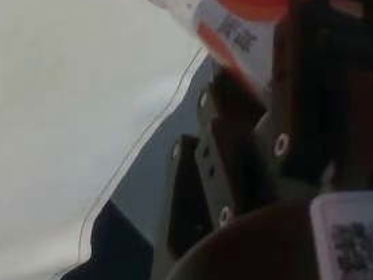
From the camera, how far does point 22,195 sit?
0.670 meters

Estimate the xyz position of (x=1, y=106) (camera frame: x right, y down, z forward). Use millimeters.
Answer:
(-122, -22, 541)

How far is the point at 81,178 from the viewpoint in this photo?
74.0cm

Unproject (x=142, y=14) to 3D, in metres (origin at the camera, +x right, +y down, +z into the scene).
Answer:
(-0.032, -0.092, 0.591)

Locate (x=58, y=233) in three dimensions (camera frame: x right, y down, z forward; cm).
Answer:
(-12.4, 9.0, 80.1)

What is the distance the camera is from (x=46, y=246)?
80.1cm

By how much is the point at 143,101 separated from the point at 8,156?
0.506 ft

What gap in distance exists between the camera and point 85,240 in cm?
86.4

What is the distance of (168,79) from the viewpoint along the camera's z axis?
723mm

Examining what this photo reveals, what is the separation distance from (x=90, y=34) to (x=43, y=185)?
17.8cm

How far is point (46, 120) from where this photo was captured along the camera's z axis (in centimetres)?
60.4

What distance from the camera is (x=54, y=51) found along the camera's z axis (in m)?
0.538

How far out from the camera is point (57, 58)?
547 millimetres

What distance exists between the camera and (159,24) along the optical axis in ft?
2.058

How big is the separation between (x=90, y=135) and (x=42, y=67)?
152 mm
